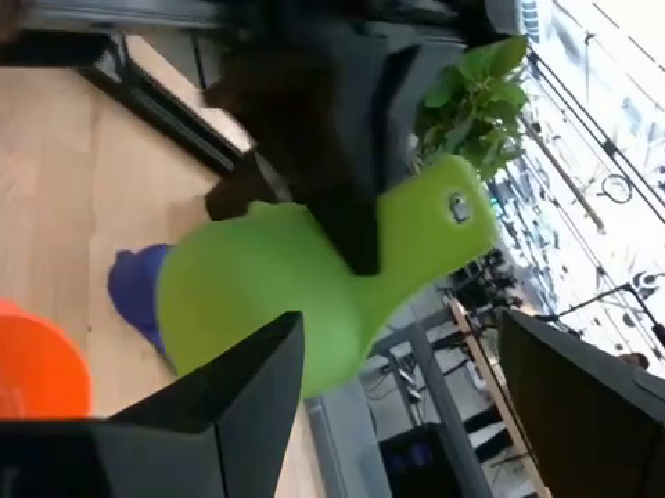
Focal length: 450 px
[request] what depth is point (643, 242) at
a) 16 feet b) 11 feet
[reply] b
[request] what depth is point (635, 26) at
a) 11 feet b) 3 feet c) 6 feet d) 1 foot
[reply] a
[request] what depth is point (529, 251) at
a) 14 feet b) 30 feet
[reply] a
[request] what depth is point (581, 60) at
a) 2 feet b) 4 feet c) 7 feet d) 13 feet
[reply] d
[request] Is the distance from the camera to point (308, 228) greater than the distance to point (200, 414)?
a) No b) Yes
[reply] b
